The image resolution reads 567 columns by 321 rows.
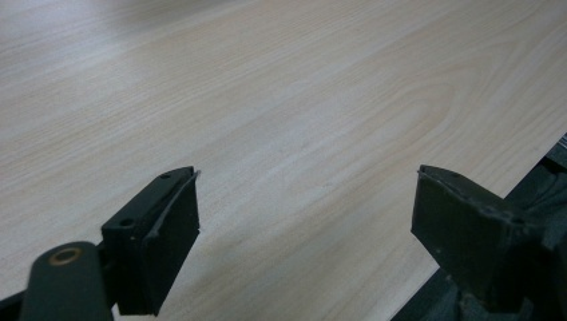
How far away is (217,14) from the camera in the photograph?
0.633 feet

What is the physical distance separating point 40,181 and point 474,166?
209mm

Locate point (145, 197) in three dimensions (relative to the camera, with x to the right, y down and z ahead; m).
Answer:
(-0.035, 0.009, 0.074)

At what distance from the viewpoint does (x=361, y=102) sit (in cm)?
16.7

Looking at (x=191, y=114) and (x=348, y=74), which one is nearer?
(x=191, y=114)

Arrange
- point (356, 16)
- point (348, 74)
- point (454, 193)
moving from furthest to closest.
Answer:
1. point (356, 16)
2. point (348, 74)
3. point (454, 193)

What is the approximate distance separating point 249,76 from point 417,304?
14.0cm

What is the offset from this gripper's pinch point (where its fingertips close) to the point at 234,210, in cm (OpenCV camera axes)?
(-3.1, 1.5, 1.5)

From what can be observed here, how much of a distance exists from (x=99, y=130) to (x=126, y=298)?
105 mm

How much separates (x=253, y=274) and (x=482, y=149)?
139 millimetres

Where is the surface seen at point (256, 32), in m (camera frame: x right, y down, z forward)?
(-0.018, -0.083, 0.188)

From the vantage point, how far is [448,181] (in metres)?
0.080

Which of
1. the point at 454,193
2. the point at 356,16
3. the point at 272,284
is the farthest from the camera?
the point at 356,16

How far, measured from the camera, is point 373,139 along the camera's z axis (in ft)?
0.507

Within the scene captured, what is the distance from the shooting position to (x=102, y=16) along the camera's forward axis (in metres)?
0.181

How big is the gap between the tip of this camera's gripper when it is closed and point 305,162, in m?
0.031

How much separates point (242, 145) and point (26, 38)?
0.144 meters

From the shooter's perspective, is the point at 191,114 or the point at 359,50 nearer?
the point at 191,114

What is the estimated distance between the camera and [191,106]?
154 millimetres

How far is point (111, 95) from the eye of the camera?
152mm

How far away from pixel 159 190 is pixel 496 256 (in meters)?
0.082

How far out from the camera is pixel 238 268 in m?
0.117

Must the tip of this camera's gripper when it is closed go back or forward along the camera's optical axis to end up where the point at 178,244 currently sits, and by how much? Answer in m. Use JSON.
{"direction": "back", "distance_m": 0.034}

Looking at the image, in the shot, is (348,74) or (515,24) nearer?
(348,74)

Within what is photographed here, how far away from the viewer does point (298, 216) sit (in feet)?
0.426

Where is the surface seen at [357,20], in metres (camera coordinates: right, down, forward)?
(0.052, -0.099, 0.205)

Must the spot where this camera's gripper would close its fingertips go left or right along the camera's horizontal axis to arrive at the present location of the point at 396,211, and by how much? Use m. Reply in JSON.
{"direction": "right", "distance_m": 0.043}
